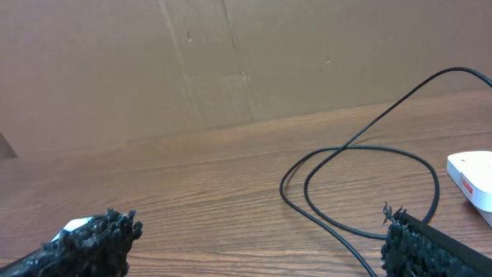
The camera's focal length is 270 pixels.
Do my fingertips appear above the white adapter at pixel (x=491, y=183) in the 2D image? no
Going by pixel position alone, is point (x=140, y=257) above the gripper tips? no
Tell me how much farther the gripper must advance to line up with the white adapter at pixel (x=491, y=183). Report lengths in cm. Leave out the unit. 14.6
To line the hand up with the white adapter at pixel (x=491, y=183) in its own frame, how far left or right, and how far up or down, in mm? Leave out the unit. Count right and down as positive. 228, 89
